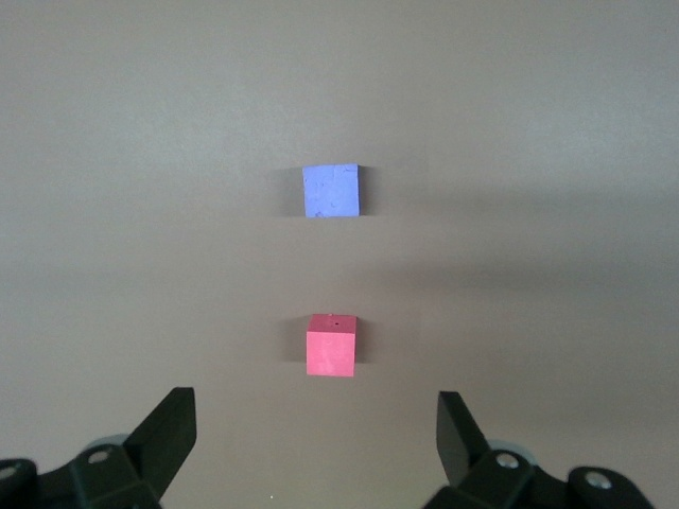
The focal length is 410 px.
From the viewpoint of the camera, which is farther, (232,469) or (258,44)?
(232,469)

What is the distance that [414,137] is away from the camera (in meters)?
0.51

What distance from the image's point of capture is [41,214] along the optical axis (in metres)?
0.55

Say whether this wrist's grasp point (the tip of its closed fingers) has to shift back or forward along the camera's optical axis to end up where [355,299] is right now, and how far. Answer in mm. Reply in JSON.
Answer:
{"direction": "forward", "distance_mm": 392}

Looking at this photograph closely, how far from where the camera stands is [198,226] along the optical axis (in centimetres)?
54.3

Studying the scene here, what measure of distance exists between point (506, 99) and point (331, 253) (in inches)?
11.29

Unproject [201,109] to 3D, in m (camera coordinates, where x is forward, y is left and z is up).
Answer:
(0.510, 0.177, 0.186)

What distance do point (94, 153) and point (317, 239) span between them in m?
0.31

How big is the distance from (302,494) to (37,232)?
0.54m

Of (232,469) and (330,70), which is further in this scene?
(232,469)

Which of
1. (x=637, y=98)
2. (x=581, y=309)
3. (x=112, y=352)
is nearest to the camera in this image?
(x=637, y=98)

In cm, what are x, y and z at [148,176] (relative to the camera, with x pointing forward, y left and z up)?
(53.1, 25.3, 10.7)

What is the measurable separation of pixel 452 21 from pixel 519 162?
18.5cm

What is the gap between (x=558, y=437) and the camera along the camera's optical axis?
0.59 meters

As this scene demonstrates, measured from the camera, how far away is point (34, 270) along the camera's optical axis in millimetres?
567

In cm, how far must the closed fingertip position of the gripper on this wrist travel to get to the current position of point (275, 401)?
46.5

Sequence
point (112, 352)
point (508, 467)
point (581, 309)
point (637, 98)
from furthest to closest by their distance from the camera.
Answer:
point (112, 352), point (581, 309), point (637, 98), point (508, 467)

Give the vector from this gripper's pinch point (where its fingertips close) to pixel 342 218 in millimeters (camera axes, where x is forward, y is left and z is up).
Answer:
(369, -9, 114)

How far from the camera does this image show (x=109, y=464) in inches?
4.07

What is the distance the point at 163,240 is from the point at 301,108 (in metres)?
0.25

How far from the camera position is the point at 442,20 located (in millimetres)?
476

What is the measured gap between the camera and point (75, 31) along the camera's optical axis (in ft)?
1.63

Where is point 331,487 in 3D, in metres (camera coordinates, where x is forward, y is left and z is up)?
(0.626, 0.017, -0.350)

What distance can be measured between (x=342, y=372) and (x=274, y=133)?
1.027 feet

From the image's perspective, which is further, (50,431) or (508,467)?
(50,431)

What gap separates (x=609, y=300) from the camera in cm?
54.1

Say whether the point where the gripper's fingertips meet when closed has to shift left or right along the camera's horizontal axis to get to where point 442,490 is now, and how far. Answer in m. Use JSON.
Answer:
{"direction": "right", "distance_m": 0.032}
